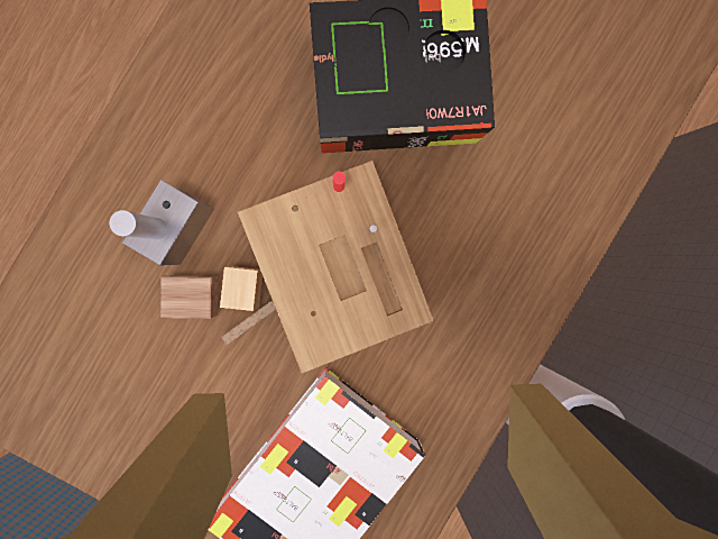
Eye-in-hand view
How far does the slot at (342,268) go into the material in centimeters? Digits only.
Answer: 0.7
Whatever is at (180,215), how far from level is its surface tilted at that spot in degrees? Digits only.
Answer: 0
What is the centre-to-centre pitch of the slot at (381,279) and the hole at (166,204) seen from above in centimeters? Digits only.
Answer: 20.0
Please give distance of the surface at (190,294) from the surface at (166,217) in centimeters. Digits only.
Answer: 7.6
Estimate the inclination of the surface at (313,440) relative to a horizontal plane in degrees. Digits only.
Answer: 0
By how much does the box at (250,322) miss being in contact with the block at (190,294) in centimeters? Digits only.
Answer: 2.0
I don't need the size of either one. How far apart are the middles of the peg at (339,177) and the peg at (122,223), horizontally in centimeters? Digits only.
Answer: 16.5
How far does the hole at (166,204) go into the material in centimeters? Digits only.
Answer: 1.4
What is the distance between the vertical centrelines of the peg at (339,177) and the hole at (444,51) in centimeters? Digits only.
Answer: 15.4
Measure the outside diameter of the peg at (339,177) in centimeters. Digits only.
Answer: 1.0
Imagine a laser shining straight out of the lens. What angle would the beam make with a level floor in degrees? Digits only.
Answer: 87
